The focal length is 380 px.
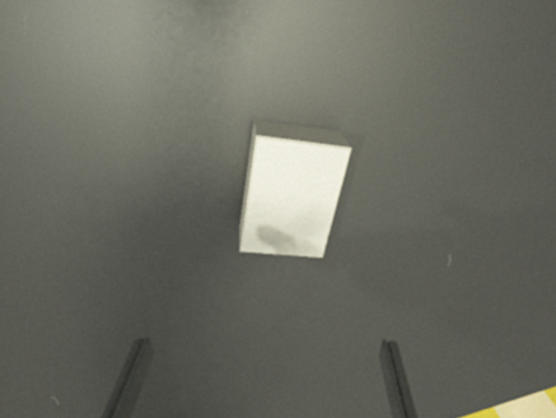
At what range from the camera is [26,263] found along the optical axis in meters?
0.274

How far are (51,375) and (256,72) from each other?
11.87 inches

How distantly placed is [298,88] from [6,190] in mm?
192

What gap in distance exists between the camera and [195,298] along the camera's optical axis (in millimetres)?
304

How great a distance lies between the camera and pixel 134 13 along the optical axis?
0.204 m

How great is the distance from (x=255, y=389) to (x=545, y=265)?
0.926 ft

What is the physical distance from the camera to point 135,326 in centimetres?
31.2

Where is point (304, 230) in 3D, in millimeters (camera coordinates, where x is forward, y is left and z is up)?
(243, -17, -13)

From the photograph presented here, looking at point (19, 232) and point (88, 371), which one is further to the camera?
point (88, 371)

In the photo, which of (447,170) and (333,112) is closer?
(333,112)

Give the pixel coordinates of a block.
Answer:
[291, 189]

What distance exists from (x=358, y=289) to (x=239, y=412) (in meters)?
0.181

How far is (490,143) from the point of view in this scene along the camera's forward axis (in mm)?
260

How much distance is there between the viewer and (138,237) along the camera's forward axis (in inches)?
10.69

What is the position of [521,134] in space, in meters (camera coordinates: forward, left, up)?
(0.258, -0.167, 0.051)

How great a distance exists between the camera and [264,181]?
223 millimetres

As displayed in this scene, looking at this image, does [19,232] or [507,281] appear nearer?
[19,232]

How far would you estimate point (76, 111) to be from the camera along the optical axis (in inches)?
8.90
